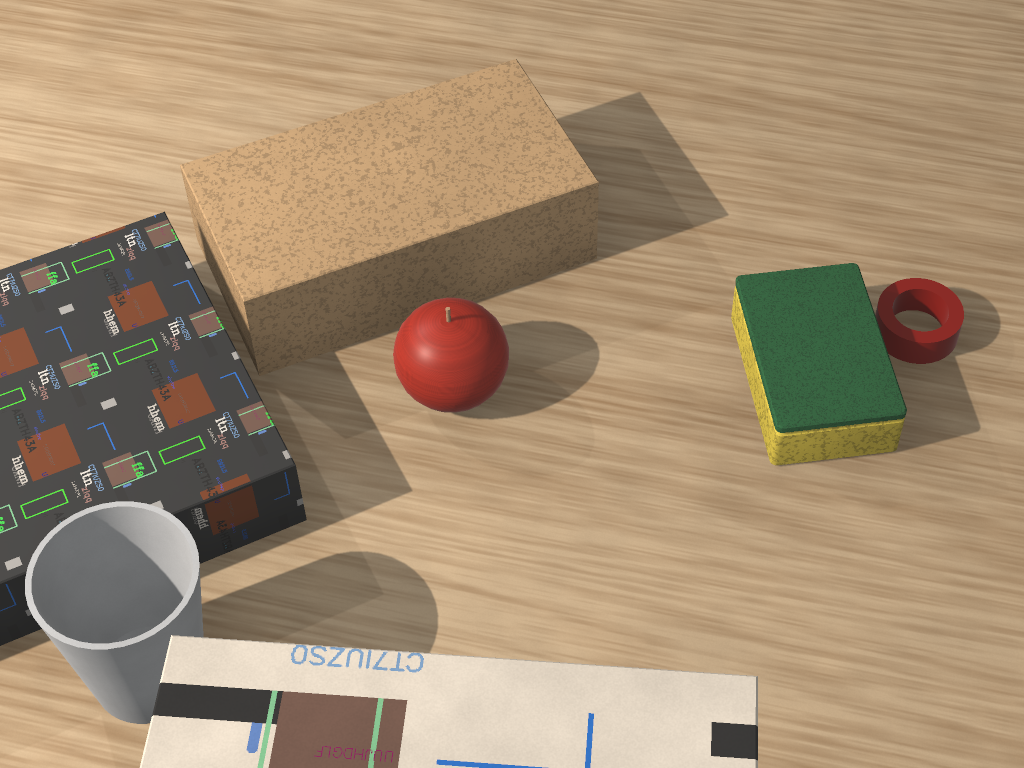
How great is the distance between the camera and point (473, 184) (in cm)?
101.6

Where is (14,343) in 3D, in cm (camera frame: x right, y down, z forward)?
(-27.2, -2.2, 96.8)

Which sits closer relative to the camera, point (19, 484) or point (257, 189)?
point (19, 484)

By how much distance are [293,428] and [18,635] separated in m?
0.19

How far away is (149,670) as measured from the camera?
0.83 metres

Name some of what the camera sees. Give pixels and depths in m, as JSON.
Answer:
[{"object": "cup", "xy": [117, 599], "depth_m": 0.892}]

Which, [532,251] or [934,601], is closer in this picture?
[934,601]

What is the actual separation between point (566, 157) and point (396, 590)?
275 millimetres

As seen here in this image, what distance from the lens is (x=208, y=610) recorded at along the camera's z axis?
0.92 metres

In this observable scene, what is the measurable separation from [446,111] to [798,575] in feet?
1.14

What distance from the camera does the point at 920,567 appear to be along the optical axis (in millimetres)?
930

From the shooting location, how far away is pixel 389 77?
1.17 m

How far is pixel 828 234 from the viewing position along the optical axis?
1077 mm

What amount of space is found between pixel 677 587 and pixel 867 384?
15.4cm

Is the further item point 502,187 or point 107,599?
point 502,187

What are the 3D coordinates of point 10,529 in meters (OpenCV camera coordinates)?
(-0.253, 0.073, 0.893)

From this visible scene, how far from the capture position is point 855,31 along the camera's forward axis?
1.19 metres

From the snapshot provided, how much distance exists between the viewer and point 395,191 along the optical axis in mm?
1014
